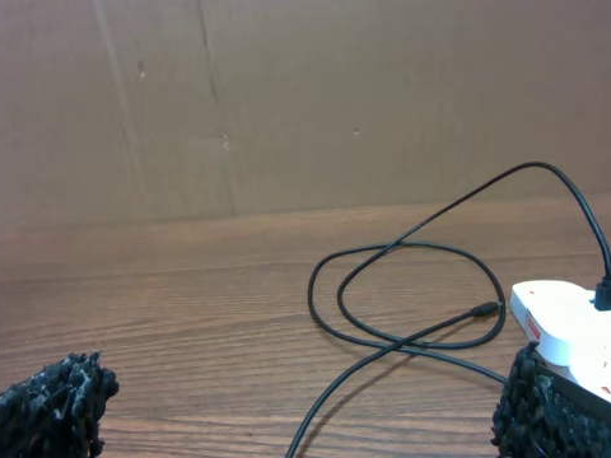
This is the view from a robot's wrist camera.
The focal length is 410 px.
- the camera and the spot at pixel (399, 284) more than 600 mm apart? Format: JSON
- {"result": false}
- Who's farther from the camera here, the spot at pixel (517, 372) or the spot at pixel (117, 46)? Format: JSON
- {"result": "spot at pixel (117, 46)"}
- Quick one: depth of the spot at pixel (93, 116)? In millimetres, please. Format: JSON
- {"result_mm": 607}
- Need to know the nearer one: the spot at pixel (582, 410) or the spot at pixel (36, 303). Format: JSON
- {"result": "spot at pixel (582, 410)"}
- Find the depth of the spot at pixel (595, 258). In millimetres, please. Format: JSON
- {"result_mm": 441}
- how far is it the spot at pixel (399, 284) to the spot at pixel (517, 372)
In millimetres, please. Format: JSON
- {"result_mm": 353}
